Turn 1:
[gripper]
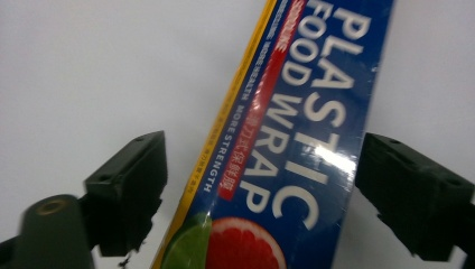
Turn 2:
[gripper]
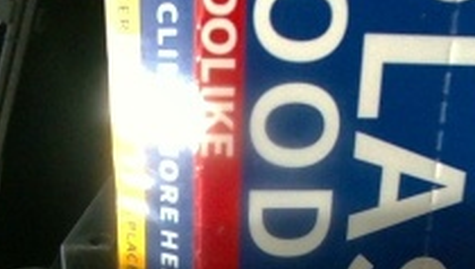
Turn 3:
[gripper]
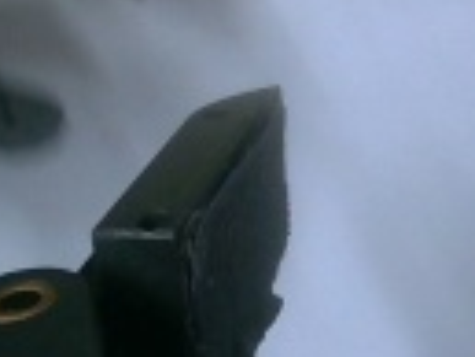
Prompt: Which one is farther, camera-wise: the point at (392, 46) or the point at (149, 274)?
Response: the point at (392, 46)

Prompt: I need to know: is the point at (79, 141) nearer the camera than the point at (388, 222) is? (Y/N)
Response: N

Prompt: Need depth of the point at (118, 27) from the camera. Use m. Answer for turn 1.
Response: 0.172m

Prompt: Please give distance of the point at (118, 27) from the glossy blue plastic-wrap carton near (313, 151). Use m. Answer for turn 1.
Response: 0.165m

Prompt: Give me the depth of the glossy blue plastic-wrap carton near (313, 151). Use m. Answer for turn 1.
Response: 0.079m

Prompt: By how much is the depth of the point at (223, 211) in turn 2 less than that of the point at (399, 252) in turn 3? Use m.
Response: 0.171m

